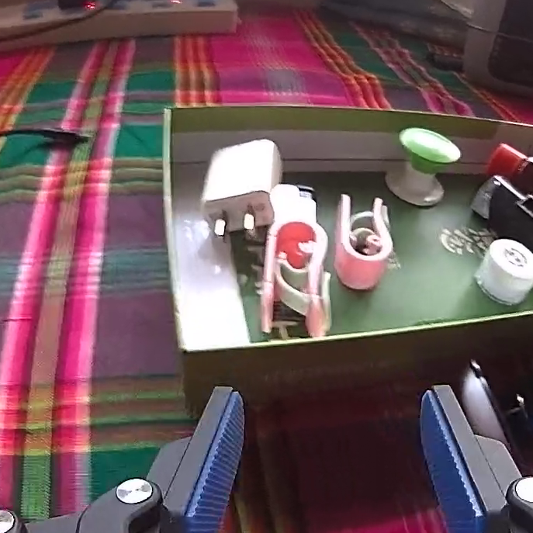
(1) Subtracting the camera distance of the power strip from that of the white charger, is the result negative or positive?
Solution: negative
(2) Suppose a depth-based mist overlay is applied to the picture. Which of the power strip or the white charger would be hidden more by the mist?
Solution: the power strip
(3) Working up from the photo's lower edge, would the power strip be met sooner than the white charger?
Solution: no
